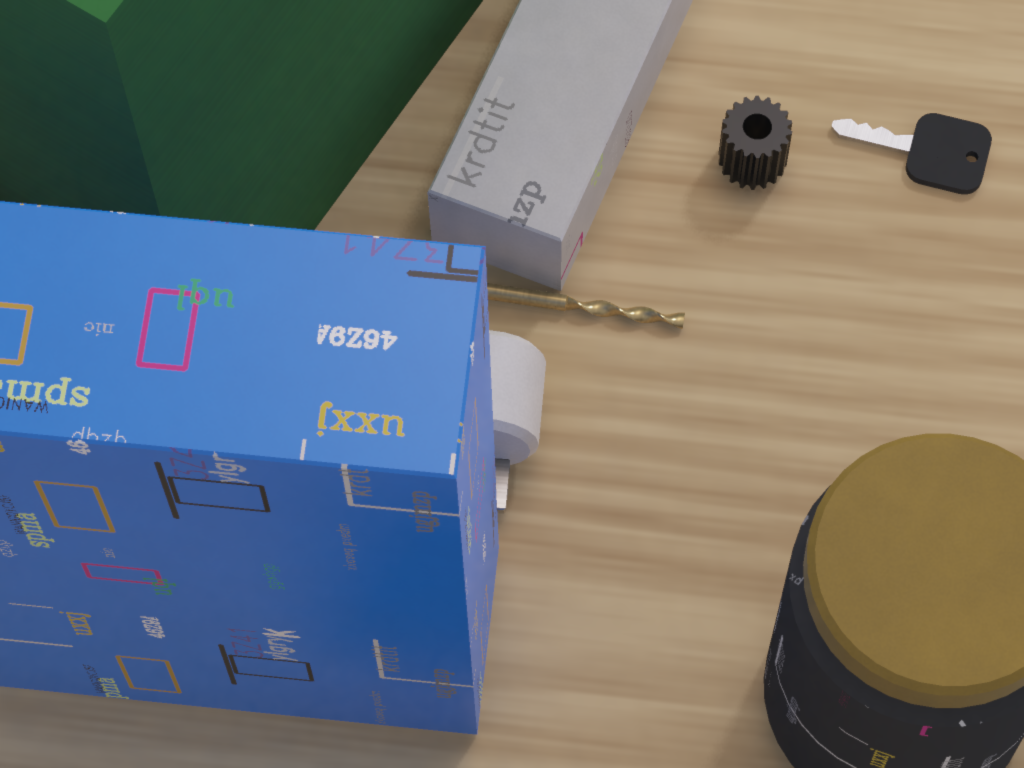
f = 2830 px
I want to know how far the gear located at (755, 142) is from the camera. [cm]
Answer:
89.3 centimeters
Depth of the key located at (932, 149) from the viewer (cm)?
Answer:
91.3 centimeters
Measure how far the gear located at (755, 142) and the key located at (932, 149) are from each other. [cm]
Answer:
6.2 centimeters
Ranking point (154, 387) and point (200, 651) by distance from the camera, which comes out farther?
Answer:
point (200, 651)
